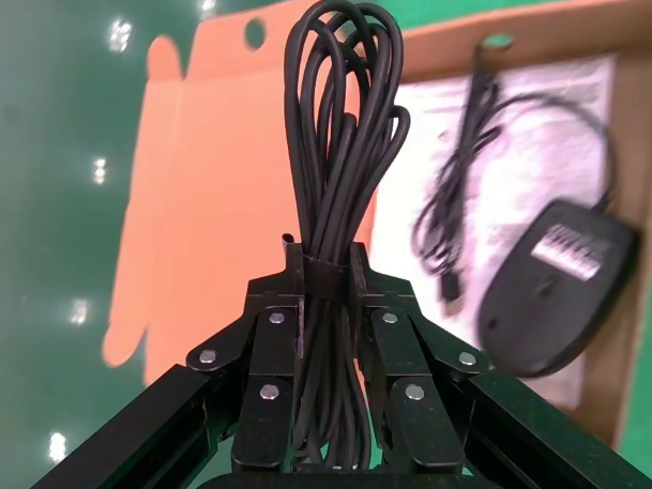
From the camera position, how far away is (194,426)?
0.094 m

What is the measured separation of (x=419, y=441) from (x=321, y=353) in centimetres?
7.1

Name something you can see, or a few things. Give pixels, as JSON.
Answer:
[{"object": "cable", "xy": [347, 118]}, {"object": "mouse", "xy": [554, 285]}]

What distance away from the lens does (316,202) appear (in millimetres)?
153

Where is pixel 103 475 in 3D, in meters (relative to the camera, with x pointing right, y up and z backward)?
(-0.037, -0.038, -0.073)

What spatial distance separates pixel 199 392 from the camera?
3.68 inches

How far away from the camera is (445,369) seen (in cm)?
10.6

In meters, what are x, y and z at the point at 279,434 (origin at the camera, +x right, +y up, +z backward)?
(-0.009, -0.034, -0.083)

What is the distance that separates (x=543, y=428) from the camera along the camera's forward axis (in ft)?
0.294

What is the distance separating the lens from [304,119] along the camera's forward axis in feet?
0.488

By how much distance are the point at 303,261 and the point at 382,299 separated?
0.104ft

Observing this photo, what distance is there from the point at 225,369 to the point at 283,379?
0.047 ft

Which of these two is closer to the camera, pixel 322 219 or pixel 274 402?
pixel 274 402

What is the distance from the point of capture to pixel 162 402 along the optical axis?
8.9 centimetres

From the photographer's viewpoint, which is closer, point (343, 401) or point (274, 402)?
point (274, 402)

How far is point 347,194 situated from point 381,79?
1.45 inches

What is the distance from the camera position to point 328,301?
15.1cm
